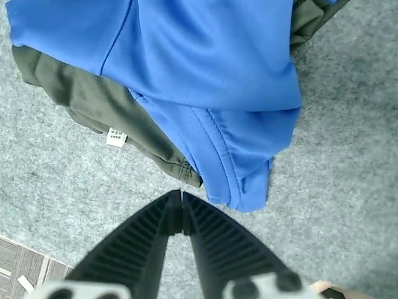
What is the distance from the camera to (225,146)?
190 mm

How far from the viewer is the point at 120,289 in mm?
74

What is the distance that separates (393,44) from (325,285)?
200 millimetres

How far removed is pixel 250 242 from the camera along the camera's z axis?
9.4 cm

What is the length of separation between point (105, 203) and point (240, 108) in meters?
0.163

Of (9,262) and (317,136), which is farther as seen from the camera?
(9,262)

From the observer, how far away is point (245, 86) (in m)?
0.155

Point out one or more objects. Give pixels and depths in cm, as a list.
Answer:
- olive shirt (93, 103): 20.1 cm
- small white label (115, 136): 22.4 cm

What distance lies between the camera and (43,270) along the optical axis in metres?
1.164

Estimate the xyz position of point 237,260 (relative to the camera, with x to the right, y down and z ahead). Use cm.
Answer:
(1.2, 3.4, 8.7)

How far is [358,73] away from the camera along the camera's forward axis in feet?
0.680

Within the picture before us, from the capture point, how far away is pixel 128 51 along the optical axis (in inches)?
6.29

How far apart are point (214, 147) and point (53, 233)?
19.0cm

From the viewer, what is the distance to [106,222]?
0.263m

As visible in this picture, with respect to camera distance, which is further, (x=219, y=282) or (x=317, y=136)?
(x=317, y=136)

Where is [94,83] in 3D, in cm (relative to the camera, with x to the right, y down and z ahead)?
(-6.8, -4.4, 18.5)

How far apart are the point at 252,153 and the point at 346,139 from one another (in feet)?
0.260

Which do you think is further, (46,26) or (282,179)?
(282,179)
